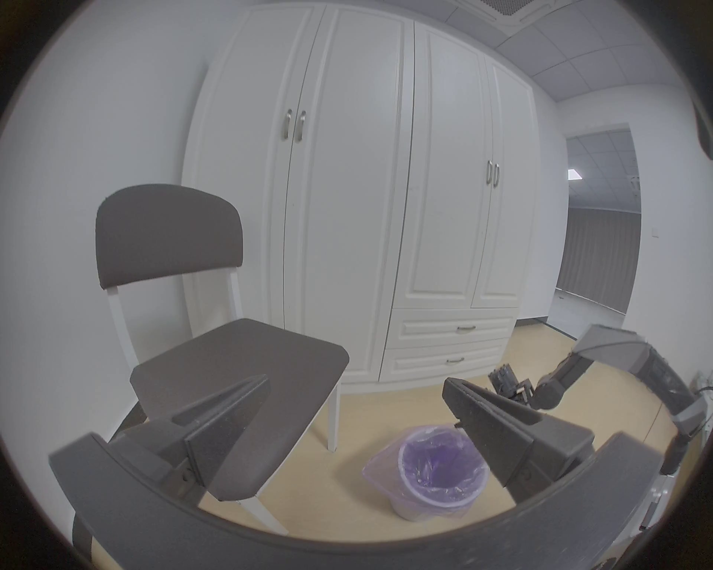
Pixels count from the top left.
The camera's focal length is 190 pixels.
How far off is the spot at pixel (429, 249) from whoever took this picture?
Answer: 69.3 cm or so.
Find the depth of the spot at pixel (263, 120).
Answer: Around 47.0 cm.
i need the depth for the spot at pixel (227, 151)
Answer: Depth: 47.7 cm.
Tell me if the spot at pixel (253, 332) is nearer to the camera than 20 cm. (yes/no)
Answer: no
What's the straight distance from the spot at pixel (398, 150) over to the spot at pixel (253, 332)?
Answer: Estimated: 73.0 cm.
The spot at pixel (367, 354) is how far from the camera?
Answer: Looks like 77.1 cm.
